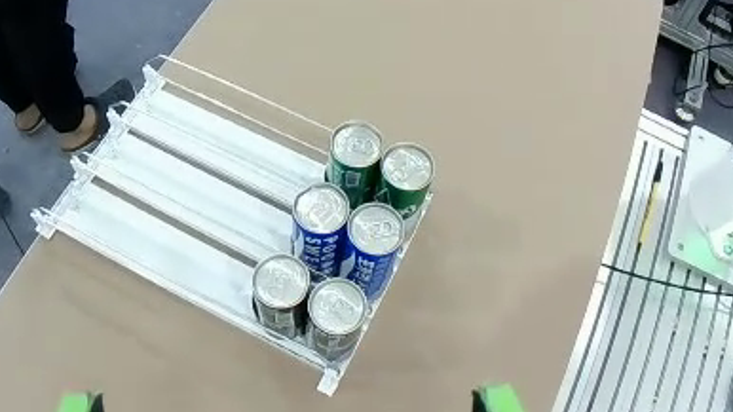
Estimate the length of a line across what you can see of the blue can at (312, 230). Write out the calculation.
Actual size ≈ 4.4 cm
Edge pixels: (295, 230), (344, 230)
Apparent size = 344 - 295 = 49 px
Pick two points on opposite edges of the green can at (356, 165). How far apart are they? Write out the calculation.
Actual size ≈ 4.7 cm
Edge pixels: (329, 163), (378, 167)
Apparent size = √((378 - 329)² + (167 - 163)²) = 49 px
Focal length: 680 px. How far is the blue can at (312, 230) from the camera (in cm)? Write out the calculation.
Depth = focal length × actual size / apparent size = 680 × 4.4 / 49 = 61.1 cm
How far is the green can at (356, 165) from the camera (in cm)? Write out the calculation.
Depth = focal length × actual size / apparent size = 680 × 4.7 / 49 = 65.2 cm
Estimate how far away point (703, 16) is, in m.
1.843
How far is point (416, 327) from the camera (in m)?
0.709
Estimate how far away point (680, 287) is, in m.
0.866
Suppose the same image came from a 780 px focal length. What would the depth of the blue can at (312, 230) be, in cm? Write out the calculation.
Depth = focal length × actual size / apparent size = 780 × 4.4 / 49 = 70.0 cm
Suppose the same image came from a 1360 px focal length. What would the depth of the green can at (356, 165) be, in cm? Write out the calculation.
Depth = focal length × actual size / apparent size = 1360 × 4.7 / 49 = 130.4 cm
